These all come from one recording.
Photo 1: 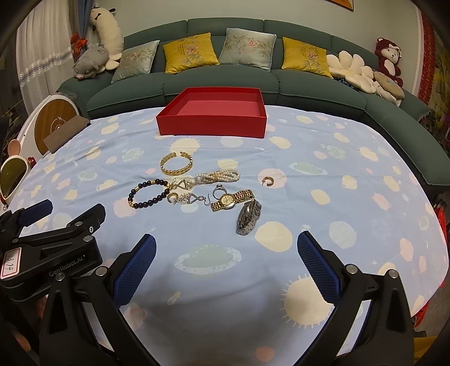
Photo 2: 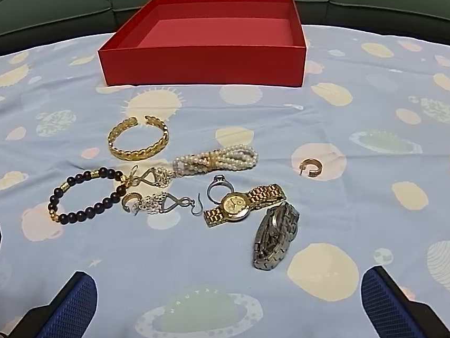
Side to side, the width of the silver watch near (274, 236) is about 2.4 cm.
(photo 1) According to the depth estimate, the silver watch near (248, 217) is 21.0 cm from the camera.
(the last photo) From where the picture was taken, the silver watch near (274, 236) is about 20.9 cm away.
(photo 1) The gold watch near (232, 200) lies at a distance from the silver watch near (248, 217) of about 3.8 cm.
